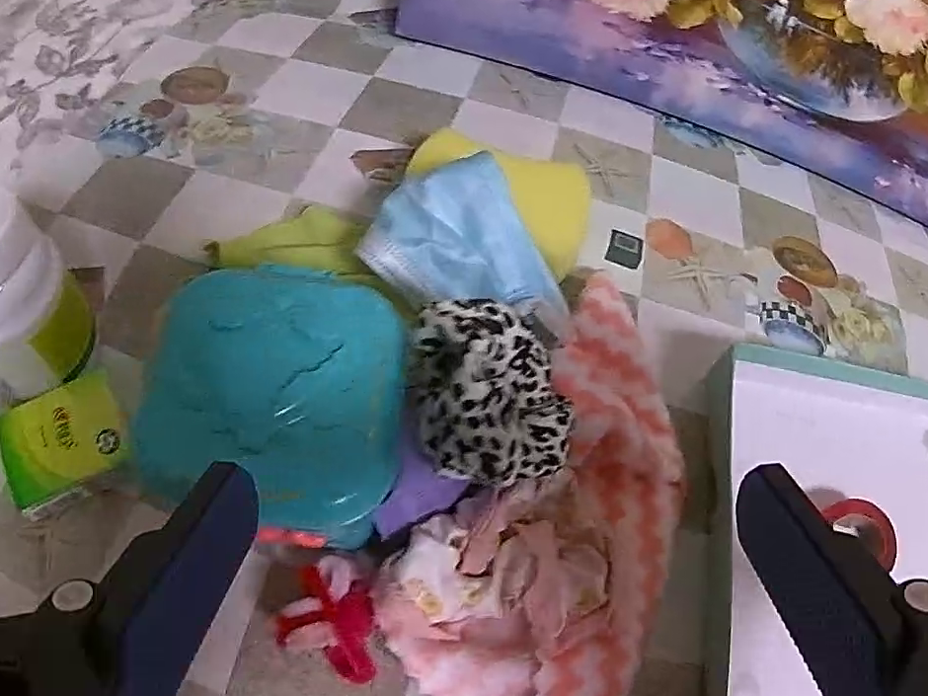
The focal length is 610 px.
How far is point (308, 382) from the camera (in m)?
0.169
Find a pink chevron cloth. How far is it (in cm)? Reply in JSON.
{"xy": [598, 550], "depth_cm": 21.5}
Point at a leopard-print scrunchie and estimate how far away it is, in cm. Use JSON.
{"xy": [491, 404], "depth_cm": 16.2}
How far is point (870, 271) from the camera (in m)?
0.373
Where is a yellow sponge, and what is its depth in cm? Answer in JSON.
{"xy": [547, 193], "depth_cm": 30.9}
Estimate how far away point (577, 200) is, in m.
0.315
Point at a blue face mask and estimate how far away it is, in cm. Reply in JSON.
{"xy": [459, 237], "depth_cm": 26.7}
